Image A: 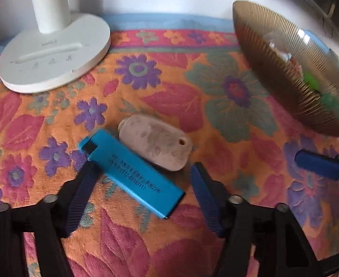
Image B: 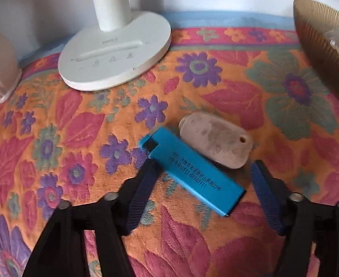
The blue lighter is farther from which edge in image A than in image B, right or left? right
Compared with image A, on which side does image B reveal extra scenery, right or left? left
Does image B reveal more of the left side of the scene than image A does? yes
